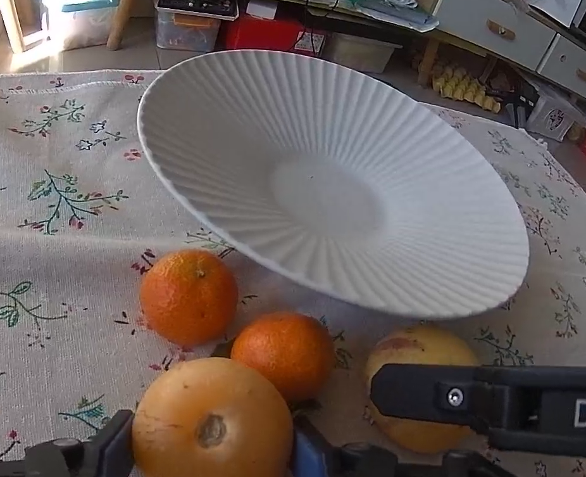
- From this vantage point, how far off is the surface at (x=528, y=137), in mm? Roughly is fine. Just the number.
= 484
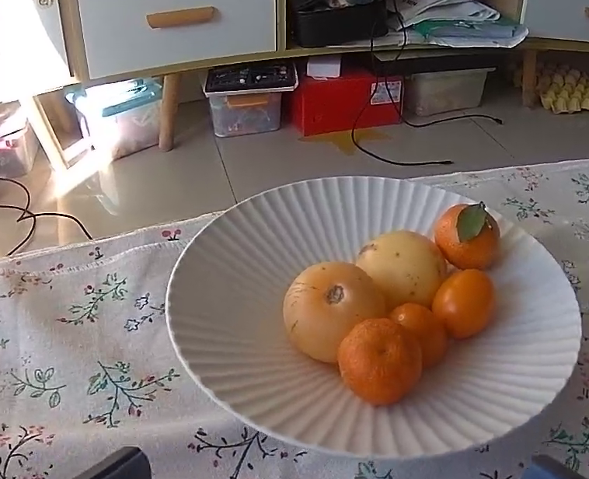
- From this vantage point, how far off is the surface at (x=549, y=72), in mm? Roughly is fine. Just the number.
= 1334
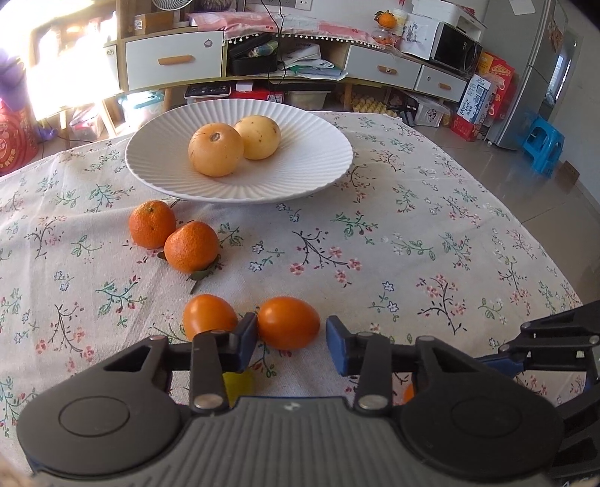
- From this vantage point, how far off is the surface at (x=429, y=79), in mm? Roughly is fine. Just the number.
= 1181
